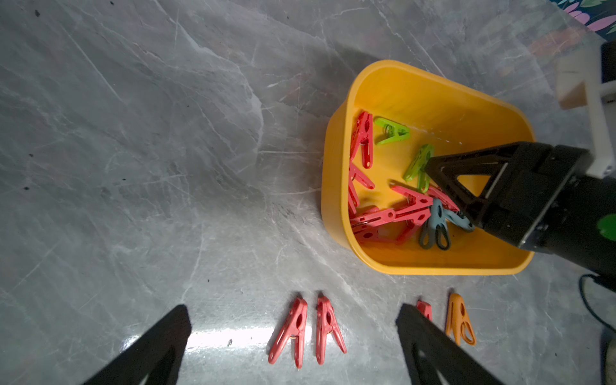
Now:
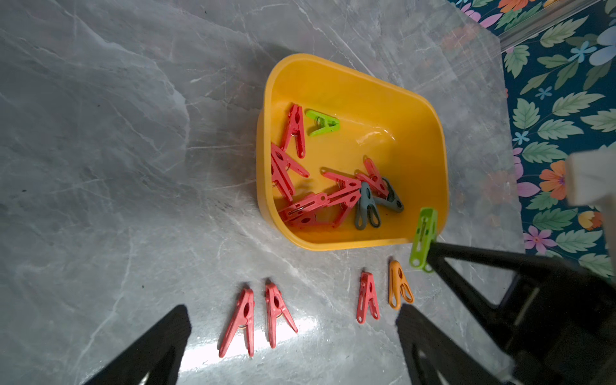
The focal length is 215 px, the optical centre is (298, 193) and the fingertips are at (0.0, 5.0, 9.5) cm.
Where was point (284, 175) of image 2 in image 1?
[350, 185]
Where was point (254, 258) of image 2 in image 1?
[310, 268]
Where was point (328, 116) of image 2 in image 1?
[398, 124]
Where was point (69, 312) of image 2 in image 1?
[147, 293]
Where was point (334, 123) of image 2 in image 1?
[404, 132]
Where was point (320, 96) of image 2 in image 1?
[393, 103]
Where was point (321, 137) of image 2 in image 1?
[388, 147]
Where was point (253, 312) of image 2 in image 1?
[305, 324]
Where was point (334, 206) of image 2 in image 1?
[399, 222]
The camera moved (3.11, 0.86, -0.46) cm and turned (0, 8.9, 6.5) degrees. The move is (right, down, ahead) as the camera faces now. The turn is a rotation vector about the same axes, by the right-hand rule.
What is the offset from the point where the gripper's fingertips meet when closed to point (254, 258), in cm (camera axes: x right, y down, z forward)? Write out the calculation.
Match in image 1: (310, 268)
Lens distortion: small
Corrected for the turn = (310, 268) rotated by (0, -8.9, -6.5) degrees = (285, 268)
Shift in x = 285 - 254 = 31 px
Pixels from centre = 285 - 298 = -13 px
Depth = (focal length * move right - pixels from centre * move ahead) / shift = (215 * 3.11 - (-13) * (-0.46)) / 31 = (668.65 - 5.98) / 31 = 662.67 / 31 = 21.4 cm
Right of the camera ≈ -4.4 cm
Down from the camera ≈ 6.0 cm
From the fingertips = (right, down, depth) - fingertips = (-4.4, 6.0, 21.4) - (0.0, 5.0, 9.5) = (-4.4, 1.0, 11.9) cm
Between the fingers? no
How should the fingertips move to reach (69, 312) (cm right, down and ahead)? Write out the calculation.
Match in image 1: (147, 293)
Lens distortion: small
Corrected for the turn = (147, 293) rotated by (0, -8.9, -6.5) degrees = (105, 327)
Shift in x = 105 - 69 = 36 px
Pixels from centre = 105 - 298 = -193 px
Depth = (focal length * move right - pixels from centre * move ahead) / shift = (215 * 3.11 - (-193) * (-0.46)) / 36 = (668.65 - 88.78) / 36 = 579.87 / 36 = 16.1 cm
Right of the camera ≈ -17.3 cm
Down from the camera ≈ 8.4 cm
From the fingertips = (right, down, depth) - fingertips = (-17.3, 8.4, 16.1) - (0.0, 5.0, 9.5) = (-17.3, 3.4, 6.6) cm
Between the fingers? no
